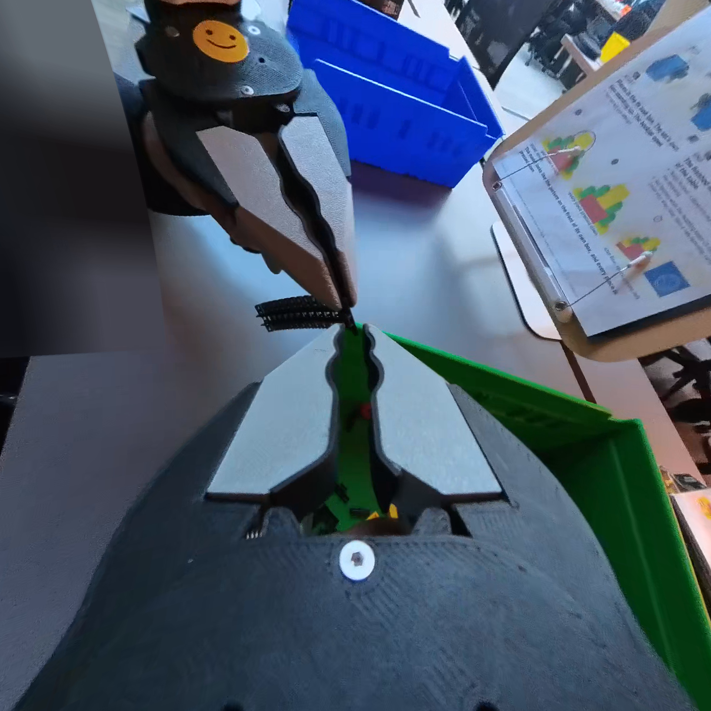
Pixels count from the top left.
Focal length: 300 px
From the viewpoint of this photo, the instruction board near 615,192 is 34.0 centimeters away.
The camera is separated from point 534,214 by 38.4 centimeters.
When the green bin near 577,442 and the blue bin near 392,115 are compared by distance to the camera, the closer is the green bin.
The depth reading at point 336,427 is 8.1 centimeters.
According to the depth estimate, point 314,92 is 16.3 centimeters from the camera.
